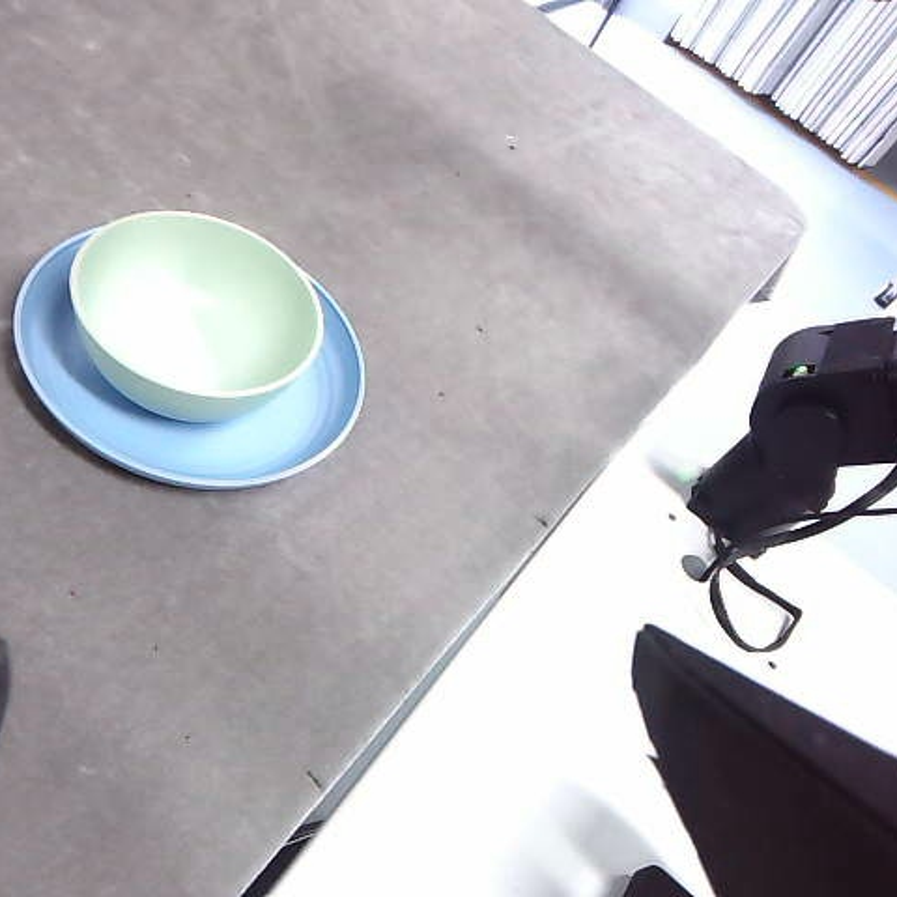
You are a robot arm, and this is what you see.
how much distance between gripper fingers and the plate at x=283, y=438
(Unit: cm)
36.4 centimeters
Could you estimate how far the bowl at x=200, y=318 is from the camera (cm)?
51.7 centimeters
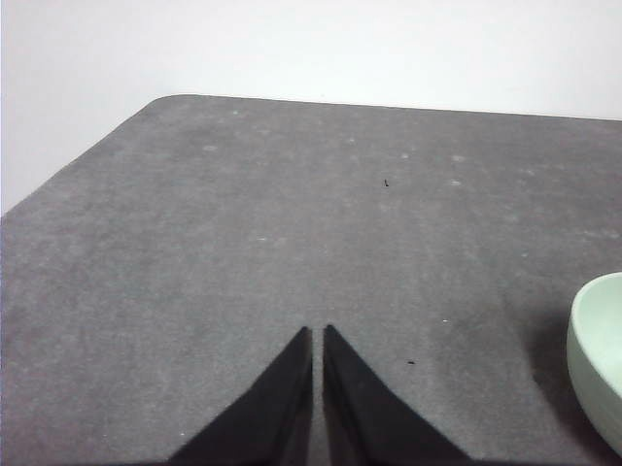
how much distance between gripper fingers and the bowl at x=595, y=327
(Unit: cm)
20.9 centimeters
